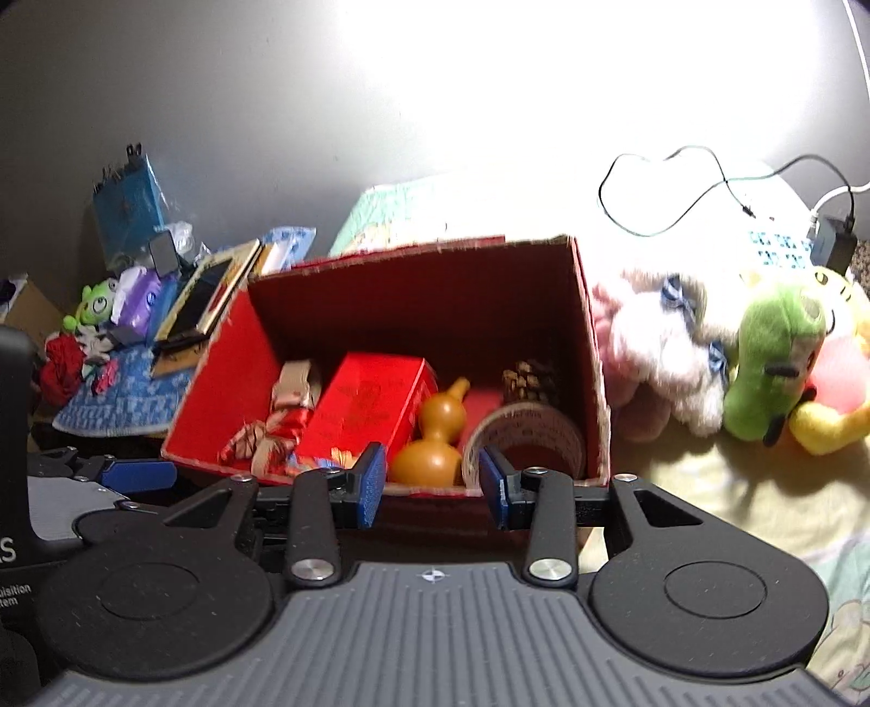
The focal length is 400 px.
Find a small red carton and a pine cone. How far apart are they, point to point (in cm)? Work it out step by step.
Small red carton: at (370, 408), depth ≈ 34.6 cm
Pine cone: at (528, 381), depth ≈ 33.3 cm
Gap across the image ≈ 13.7 cm
Depth gap = 34.6 − 33.3 = 1.3 cm
Straight-line distance = √(gap across the image² + depth gap²) = √(13.7² + 1.3²) = 13.8 cm
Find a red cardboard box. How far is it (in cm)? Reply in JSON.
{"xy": [229, 376], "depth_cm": 33.7}
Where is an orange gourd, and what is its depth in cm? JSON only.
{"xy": [435, 441], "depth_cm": 32.2}
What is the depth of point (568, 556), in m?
0.059
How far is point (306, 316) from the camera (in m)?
0.407
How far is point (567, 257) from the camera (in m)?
0.312
